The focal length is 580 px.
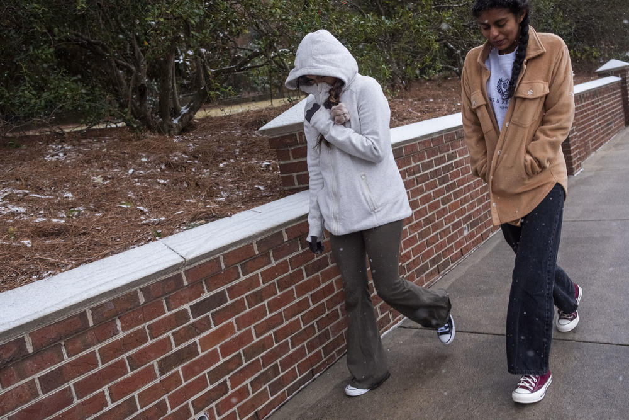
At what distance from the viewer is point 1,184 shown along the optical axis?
4.57 m

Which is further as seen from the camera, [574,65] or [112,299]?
[574,65]

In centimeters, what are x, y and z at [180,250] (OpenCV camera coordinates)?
(-69, 21, 294)

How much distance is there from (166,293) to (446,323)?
69.5 inches

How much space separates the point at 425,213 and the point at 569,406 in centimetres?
225

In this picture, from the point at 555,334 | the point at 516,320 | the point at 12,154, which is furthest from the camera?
the point at 12,154

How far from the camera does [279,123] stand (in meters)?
3.98

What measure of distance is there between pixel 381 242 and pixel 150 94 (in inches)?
192

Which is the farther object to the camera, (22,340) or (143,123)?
(143,123)

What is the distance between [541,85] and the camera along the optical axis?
2738mm

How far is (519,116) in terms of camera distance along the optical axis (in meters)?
2.79

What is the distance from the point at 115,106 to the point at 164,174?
1435 millimetres

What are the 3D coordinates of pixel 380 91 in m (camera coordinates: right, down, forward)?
(0.35, -0.63, 3.08)

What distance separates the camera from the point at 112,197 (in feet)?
14.4

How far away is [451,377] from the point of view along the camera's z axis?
10.9ft

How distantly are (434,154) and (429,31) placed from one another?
2937mm

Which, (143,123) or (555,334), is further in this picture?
(143,123)

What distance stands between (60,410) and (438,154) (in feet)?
12.3

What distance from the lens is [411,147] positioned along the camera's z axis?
15.6 ft

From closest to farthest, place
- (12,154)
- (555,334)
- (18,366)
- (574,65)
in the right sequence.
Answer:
(18,366) < (555,334) < (12,154) < (574,65)

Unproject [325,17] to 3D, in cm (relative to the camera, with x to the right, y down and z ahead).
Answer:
(12, -205, 611)

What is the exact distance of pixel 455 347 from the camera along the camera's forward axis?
3684 mm

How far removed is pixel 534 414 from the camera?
9.20ft
